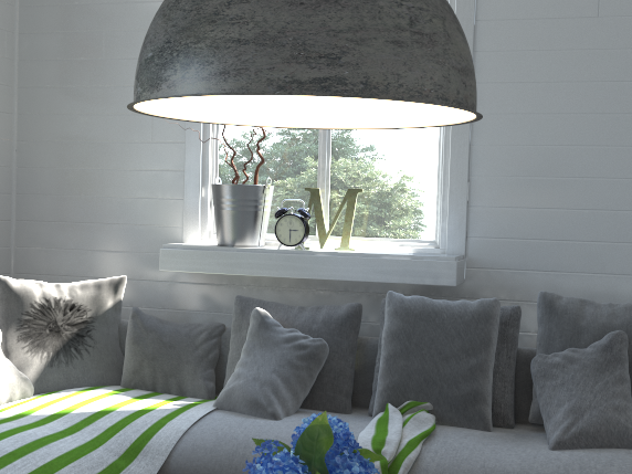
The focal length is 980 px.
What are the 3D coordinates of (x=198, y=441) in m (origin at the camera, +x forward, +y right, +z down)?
(3.84, -0.46, 0.81)

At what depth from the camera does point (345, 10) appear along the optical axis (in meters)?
1.42

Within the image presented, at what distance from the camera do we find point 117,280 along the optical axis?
4.85 m

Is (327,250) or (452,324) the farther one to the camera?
(327,250)

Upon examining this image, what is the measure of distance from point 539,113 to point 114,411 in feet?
7.82

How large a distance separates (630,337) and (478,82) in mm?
1420

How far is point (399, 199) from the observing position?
16.1ft

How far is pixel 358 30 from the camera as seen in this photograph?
4.64ft

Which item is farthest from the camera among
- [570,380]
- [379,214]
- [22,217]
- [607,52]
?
[22,217]

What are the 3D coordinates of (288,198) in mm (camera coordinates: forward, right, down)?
(5076, -141, -200)

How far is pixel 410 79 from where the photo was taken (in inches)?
56.7

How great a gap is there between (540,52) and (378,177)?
98 cm

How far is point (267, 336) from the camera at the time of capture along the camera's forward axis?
14.4ft

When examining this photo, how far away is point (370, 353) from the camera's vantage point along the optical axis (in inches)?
177

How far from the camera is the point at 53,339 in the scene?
182 inches

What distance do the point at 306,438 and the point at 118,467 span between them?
7.16 ft

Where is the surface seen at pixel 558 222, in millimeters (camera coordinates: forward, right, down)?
(4643, 1140, -67)

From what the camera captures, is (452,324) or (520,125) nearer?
(452,324)

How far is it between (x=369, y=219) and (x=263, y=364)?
3.51ft

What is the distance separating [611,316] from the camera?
417 centimetres

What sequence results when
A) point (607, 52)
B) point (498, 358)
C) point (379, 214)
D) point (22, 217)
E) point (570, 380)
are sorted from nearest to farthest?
1. point (570, 380)
2. point (498, 358)
3. point (607, 52)
4. point (379, 214)
5. point (22, 217)

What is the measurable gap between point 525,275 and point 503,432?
907mm

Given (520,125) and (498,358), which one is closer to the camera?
(498,358)
